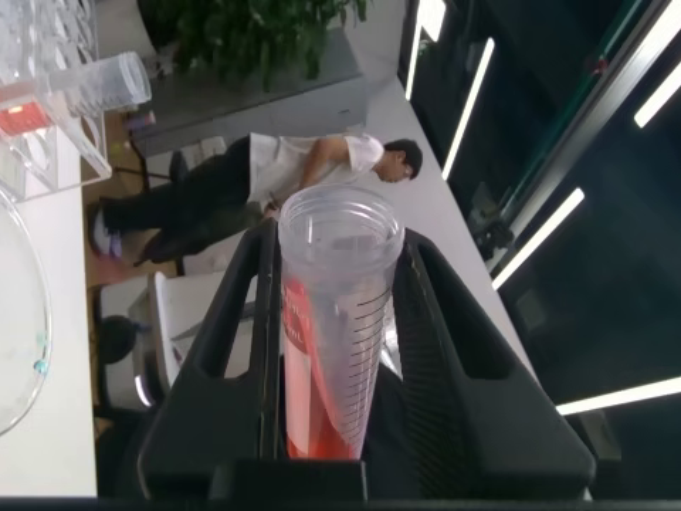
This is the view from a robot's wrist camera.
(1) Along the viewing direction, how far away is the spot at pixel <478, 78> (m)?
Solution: 5.15m
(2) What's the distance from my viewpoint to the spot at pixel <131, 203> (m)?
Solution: 2.28m
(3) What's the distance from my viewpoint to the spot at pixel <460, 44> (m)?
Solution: 5.41m
